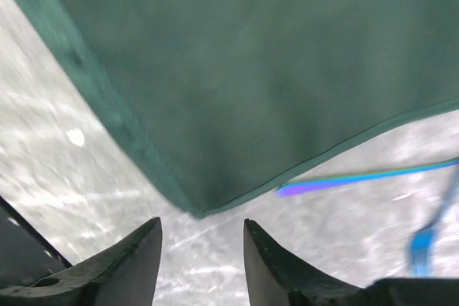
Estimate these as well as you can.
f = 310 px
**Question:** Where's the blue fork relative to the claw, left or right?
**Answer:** Right.

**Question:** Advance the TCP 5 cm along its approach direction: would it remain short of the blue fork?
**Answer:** Yes.

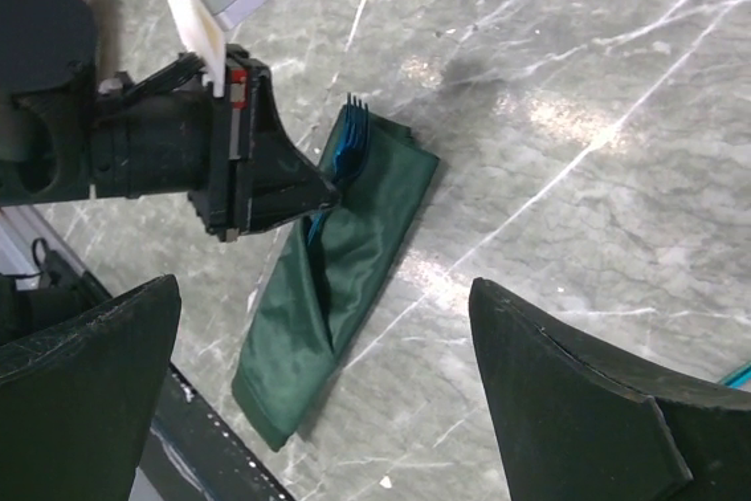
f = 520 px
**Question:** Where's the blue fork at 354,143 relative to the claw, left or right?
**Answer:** Right.

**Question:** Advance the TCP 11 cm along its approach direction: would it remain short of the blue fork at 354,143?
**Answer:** Yes.

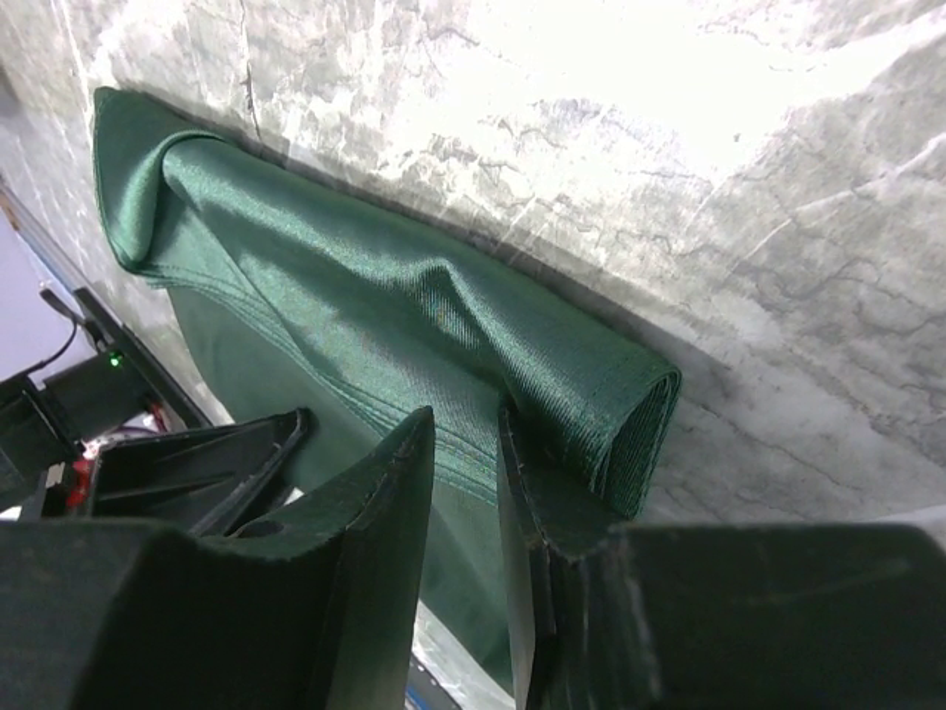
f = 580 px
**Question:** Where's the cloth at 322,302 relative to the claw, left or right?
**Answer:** Left.

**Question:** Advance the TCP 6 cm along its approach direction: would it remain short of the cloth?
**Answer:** No.

